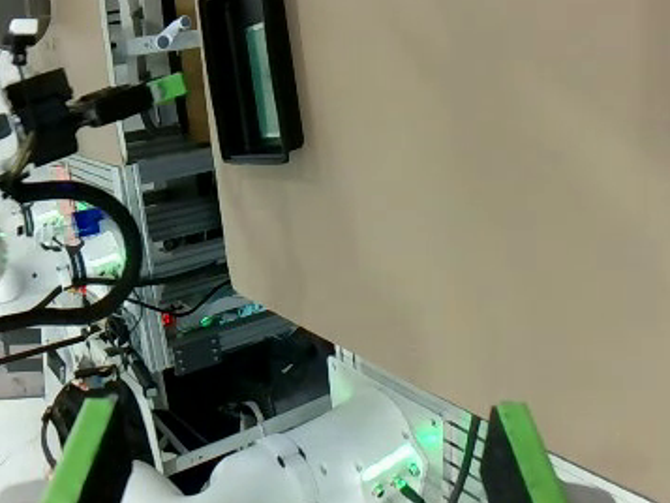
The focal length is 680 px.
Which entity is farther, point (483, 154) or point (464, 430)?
point (464, 430)

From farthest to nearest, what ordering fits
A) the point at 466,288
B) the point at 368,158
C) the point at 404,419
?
the point at 404,419 → the point at 368,158 → the point at 466,288

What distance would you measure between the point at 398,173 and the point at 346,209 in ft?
0.290

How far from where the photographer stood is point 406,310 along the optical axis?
0.577 meters

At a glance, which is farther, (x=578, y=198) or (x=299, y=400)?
(x=299, y=400)

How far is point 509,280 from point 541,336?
0.047m

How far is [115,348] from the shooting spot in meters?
1.948

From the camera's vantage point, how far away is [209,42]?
692 mm

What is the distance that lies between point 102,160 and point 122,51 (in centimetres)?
33.4

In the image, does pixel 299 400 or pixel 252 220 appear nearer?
pixel 252 220

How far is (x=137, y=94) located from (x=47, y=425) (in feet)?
5.308

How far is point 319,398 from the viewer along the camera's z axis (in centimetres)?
272.3

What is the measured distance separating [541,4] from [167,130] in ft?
6.268

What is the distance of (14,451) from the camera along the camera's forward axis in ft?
9.395

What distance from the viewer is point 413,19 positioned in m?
0.480

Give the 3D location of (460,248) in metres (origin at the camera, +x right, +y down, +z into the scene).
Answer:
(0.095, -0.002, 0.502)

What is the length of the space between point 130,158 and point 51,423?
0.871 metres

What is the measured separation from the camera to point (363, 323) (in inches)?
25.04

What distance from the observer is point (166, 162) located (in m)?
1.825

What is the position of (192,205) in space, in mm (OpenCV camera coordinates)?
(-527, -169, 2438)

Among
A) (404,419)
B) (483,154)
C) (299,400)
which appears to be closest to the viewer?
(483,154)

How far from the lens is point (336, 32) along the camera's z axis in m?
0.557

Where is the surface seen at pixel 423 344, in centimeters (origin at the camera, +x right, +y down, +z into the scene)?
(7.6, 8.0, 57.0)
